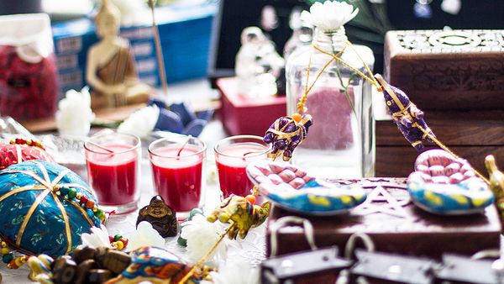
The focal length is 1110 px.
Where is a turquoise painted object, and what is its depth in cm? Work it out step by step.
Location: (302, 190)
Opposite edges: (247, 174), (360, 203)
Span in the image = √((360 − 247)² + (203 − 174)²) = 117 px
Real span ≈ 9.0 cm
Depth = focal length × real span ÷ span in the image = 1110 × 9.0 ÷ 117 = 85.4 cm
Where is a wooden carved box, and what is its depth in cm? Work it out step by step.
Location: (392, 225)
Opposite edges: (268, 222), (500, 228)
Span in the image = √((500 − 268)² + (228 − 222)²) = 232 px
Real span ≈ 17.5 cm
Depth = focal length × real span ÷ span in the image = 1110 × 17.5 ÷ 232 = 83.7 cm
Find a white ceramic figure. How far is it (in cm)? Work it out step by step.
Location: (257, 64)
Opposite edges: (254, 27), (259, 96)
Span in the image = √((259 − 254)² + (96 − 27)²) = 69 px
Real span ≈ 7.6 cm
Depth = focal length × real span ÷ span in the image = 1110 × 7.6 ÷ 69 = 122.3 cm
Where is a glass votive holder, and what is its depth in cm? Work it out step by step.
Location: (114, 170)
Opposite edges: (108, 133), (122, 213)
Span in the image = √((122 − 108)² + (213 − 133)²) = 81 px
Real span ≈ 7.7 cm
Depth = focal length × real span ÷ span in the image = 1110 × 7.7 ÷ 81 = 105.5 cm
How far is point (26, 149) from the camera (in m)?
1.022
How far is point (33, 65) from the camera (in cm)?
123.8
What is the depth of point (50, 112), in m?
1.275
